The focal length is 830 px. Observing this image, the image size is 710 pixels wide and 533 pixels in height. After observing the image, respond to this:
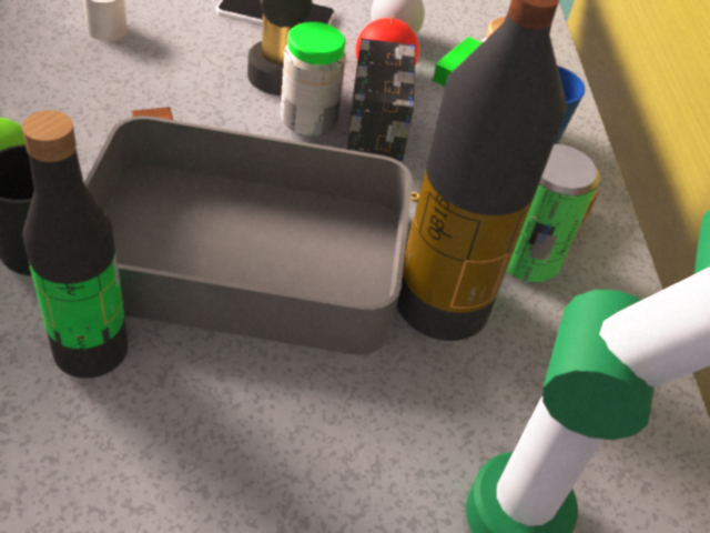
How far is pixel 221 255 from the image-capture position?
765mm

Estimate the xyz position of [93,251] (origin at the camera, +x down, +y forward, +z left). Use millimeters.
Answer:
(-10, 570, 180)

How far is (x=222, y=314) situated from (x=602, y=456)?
33.2 centimetres

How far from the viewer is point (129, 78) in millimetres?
933

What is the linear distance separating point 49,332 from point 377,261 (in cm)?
30.1

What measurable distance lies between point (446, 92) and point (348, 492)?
11.94 inches

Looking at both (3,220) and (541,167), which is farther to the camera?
(3,220)

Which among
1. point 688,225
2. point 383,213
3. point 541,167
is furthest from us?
point 688,225

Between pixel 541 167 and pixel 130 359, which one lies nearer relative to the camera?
pixel 541 167

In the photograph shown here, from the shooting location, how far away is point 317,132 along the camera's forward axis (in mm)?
892

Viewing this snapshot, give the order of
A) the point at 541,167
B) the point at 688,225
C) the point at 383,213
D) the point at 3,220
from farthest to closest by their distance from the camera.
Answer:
the point at 688,225, the point at 383,213, the point at 3,220, the point at 541,167

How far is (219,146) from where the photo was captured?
2.652ft

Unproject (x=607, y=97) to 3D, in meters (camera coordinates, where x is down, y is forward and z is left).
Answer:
(-0.257, 1.258, -0.383)

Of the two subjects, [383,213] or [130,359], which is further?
[383,213]

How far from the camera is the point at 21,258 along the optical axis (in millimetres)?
710

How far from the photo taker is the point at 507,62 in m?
0.549

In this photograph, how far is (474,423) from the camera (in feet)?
2.225

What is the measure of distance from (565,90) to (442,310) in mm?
320

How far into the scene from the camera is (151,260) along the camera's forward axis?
0.751 metres

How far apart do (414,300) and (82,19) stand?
1.892 feet

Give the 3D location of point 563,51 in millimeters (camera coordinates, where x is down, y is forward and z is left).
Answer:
(-280, 1080, -271)

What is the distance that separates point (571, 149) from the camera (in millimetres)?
740

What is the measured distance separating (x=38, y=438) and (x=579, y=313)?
1.340ft
